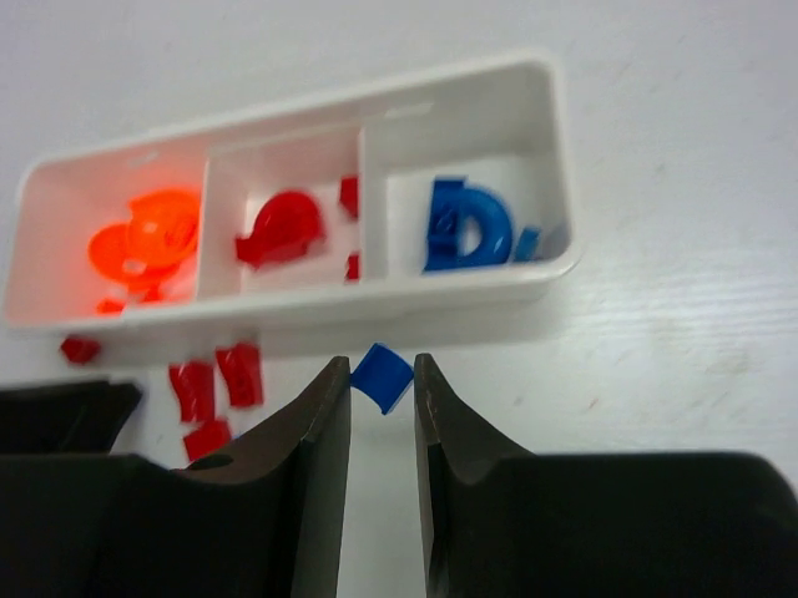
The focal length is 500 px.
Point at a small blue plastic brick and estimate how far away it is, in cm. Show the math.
Pixel: (383, 374)
Opposite edges: (361, 362), (403, 394)
Size in pixels = sqrt((403 - 361)^2 + (394 - 362)^2) = 53 px
Physical size: about 1.7 cm
Distance = focal length * physical size / size in pixels = 500 * 1.7 / 53 = 16.0 cm
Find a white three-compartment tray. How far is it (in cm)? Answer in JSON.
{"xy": [480, 121], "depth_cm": 23.2}
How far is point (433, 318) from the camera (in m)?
0.247
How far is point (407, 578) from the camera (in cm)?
22.2
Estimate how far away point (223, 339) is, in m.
0.277
